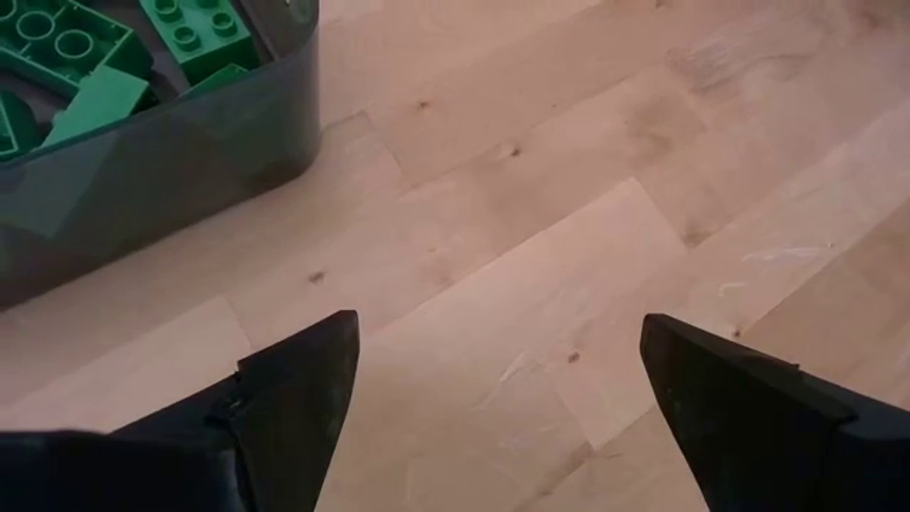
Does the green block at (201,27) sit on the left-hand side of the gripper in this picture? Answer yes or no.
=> yes
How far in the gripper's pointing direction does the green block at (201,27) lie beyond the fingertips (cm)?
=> 11.6
